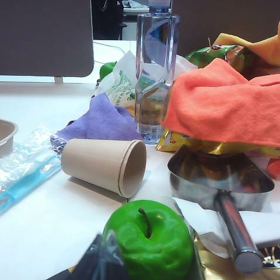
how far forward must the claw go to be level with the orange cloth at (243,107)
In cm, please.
That'd be 26.1 cm.
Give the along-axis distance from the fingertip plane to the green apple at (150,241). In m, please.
About 0.063 m along the axis.
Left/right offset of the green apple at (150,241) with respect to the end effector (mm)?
It's 23 mm right.
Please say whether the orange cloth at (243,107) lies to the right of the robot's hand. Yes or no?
Yes
